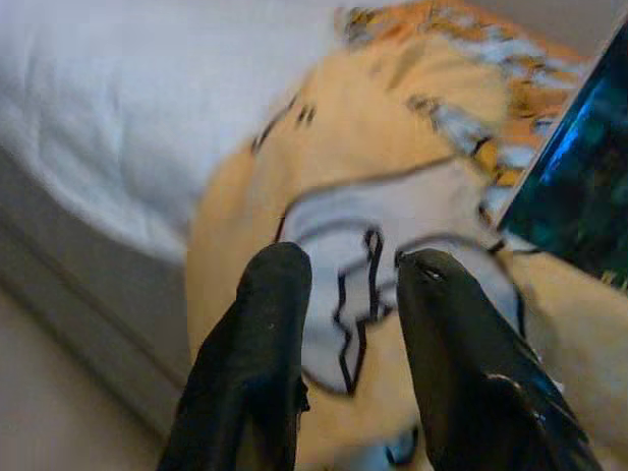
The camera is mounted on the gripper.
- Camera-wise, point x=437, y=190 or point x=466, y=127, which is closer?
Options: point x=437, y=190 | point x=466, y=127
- point x=437, y=190
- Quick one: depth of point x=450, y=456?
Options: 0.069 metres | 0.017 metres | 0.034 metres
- 0.069 metres
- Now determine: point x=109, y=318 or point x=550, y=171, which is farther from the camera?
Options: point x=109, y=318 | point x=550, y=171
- point x=109, y=318
